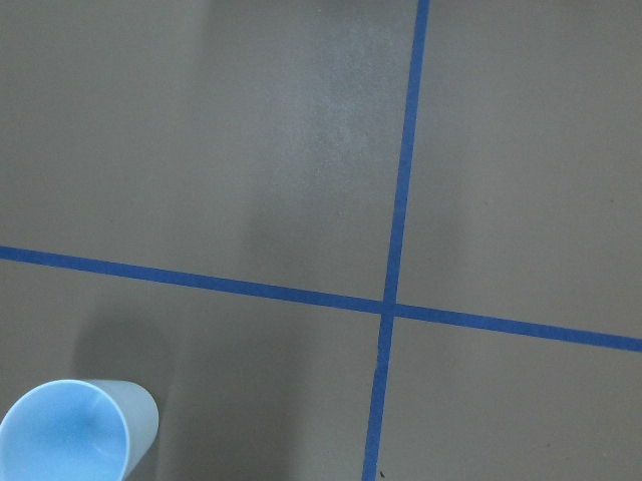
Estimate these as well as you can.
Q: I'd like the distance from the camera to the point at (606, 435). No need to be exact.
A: 34cm
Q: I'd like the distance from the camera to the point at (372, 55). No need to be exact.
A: 39cm
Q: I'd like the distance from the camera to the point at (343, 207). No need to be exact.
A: 36cm
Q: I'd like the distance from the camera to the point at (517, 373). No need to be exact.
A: 34cm
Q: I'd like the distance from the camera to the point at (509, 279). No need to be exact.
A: 36cm
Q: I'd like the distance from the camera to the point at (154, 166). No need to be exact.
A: 37cm
